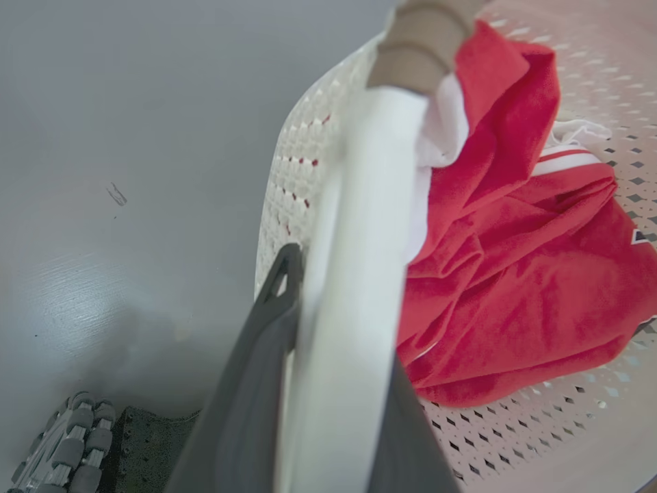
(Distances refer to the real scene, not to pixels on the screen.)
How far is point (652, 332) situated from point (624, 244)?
0.224 ft

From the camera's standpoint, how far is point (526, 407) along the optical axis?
245 millimetres

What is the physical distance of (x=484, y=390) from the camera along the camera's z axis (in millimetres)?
233

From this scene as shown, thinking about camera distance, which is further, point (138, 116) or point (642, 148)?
point (642, 148)

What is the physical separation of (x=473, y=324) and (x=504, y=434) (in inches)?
3.24

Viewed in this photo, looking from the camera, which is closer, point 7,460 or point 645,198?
point 7,460

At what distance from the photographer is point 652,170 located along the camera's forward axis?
0.738 ft

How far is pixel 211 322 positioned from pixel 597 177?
275 mm

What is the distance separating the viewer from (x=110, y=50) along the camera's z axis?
0.528 ft

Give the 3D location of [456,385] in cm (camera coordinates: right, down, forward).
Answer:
(8.6, 9.4, 23.5)

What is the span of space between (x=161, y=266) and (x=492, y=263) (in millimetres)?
206

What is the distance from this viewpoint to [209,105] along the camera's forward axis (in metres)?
0.19

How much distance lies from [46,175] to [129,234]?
0.169ft

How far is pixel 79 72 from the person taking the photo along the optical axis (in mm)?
157

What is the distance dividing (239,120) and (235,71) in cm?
2.8

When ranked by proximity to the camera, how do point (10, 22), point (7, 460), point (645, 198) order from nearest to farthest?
1. point (10, 22)
2. point (7, 460)
3. point (645, 198)

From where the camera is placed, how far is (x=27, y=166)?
0.16 m

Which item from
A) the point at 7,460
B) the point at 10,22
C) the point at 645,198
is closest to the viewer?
the point at 10,22

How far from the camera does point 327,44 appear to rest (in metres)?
0.21

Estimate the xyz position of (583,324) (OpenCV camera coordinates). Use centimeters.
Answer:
(16.8, 5.2, 23.0)

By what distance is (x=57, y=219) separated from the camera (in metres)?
0.17

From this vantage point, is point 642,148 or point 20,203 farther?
point 642,148

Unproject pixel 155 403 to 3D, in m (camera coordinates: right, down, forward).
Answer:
(-0.120, 0.110, 0.224)
